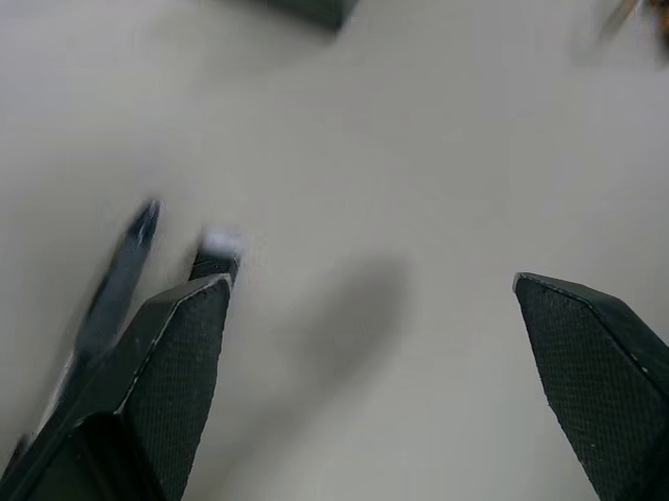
**Question:** Find the distance between the spot at pixel (190, 351) and the camera. Report lengths in centimetres. Just the number.
**Answer:** 7.6

**Question:** What's the range from the camera to the markers at (131, 262)? Report lengths in centimetres. Just the number.
**Answer:** 14.1

**Question:** Need to know the nearer one: the spot at pixel (145, 214) or the spot at pixel (122, 356).
**Answer:** spot at pixel (122, 356)

**Question:** Please compute the straight-line distance between the spot at pixel (566, 330) and the markers at (131, 262). Report lengths in centimetres. Just the number.
**Answer:** 13.1

**Question:** What's the depth of the spot at pixel (143, 228) in this frame? Report lengths in centimetres. Just the number.
**Answer:** 14.8

**Question:** Which is at less depth: the spot at pixel (605, 32) or the spot at pixel (538, 323)?
**Answer:** spot at pixel (538, 323)

